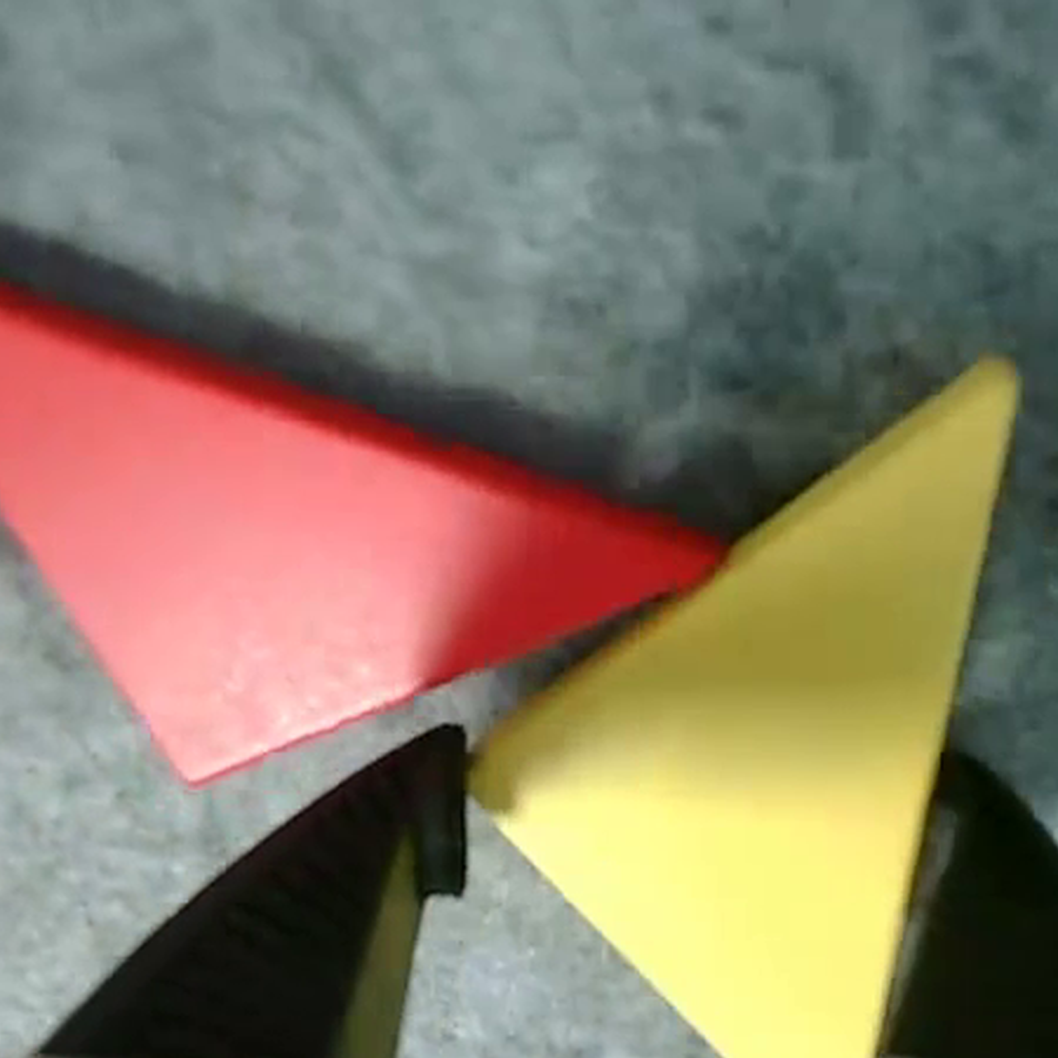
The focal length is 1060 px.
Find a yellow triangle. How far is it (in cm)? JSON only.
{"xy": [718, 786], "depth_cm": 10.9}
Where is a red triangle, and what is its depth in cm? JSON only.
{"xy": [278, 565], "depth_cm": 11.3}
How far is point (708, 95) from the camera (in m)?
0.10
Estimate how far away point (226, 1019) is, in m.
0.08
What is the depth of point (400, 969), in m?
0.10
